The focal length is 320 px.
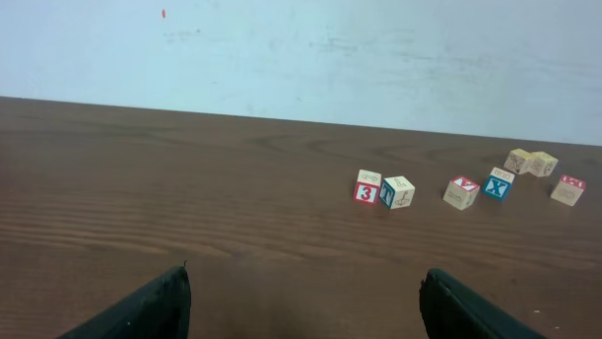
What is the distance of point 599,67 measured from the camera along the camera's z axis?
22.67 inches

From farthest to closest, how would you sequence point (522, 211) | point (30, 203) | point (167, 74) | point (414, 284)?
point (167, 74), point (522, 211), point (30, 203), point (414, 284)

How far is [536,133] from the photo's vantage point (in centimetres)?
64.1

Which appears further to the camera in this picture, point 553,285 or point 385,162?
point 385,162

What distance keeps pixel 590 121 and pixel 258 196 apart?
2.267 feet

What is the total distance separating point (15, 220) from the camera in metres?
0.33

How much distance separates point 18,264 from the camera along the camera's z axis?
11.23 inches

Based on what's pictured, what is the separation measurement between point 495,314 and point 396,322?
23.2 cm

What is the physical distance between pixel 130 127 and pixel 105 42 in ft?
0.50

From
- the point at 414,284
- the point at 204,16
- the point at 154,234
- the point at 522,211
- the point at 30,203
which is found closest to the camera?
the point at 414,284

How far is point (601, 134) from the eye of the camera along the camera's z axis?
64.6 centimetres

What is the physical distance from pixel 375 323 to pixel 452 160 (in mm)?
364

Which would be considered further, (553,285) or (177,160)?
(177,160)

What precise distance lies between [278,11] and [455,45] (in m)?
0.31

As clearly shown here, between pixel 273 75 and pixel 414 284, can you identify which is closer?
pixel 414 284

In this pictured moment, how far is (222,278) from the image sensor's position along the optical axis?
0.29 meters

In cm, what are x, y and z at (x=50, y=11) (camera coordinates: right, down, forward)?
(-40.1, -25.3, 51.5)

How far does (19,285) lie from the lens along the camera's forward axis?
0.878 feet

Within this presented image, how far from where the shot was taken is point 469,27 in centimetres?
53.7

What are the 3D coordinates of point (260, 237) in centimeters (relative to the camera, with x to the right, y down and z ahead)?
(-4.3, 7.3, 34.1)

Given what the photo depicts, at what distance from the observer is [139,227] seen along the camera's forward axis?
338 mm

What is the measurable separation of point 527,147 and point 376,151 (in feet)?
1.08

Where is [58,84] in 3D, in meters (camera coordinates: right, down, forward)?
(-0.434, -0.153, 0.575)
